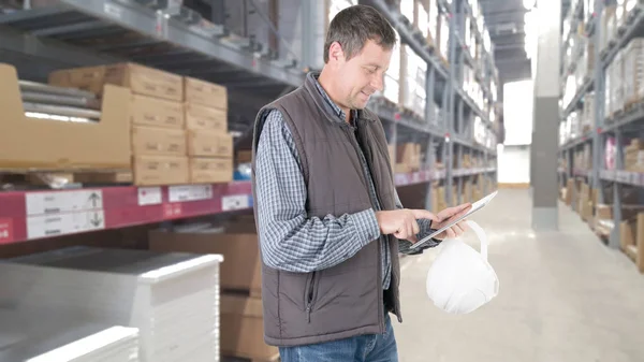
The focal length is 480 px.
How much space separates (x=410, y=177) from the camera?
19.5ft

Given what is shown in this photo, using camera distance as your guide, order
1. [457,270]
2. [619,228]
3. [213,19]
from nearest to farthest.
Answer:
[457,270] < [213,19] < [619,228]

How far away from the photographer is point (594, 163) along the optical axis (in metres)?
7.89

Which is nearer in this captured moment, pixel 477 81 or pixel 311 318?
pixel 311 318

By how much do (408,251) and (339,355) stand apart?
443mm

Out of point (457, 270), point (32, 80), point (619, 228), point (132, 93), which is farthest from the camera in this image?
point (619, 228)

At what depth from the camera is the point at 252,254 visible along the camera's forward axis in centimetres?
271

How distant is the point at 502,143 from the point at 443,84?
13983 millimetres

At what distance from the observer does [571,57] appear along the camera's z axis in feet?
38.6

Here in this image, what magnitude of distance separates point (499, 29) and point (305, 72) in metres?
16.4

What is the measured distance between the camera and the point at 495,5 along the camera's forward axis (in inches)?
610

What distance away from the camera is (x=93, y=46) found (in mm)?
2375

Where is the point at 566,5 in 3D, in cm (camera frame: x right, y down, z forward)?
(797, -571, 1562)

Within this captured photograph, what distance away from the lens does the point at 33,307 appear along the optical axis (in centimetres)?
203

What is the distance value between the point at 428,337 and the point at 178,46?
2.33 metres

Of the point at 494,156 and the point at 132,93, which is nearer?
the point at 132,93

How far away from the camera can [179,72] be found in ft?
10.1

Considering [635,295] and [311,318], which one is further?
[635,295]

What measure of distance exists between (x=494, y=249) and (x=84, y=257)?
16.9ft

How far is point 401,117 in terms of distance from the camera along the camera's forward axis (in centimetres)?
572

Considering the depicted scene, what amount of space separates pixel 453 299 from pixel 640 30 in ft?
18.7

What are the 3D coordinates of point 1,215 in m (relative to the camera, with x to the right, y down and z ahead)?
(-0.91, 0.10, 1.36)

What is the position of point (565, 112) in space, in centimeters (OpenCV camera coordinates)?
(675, -191, 1328)
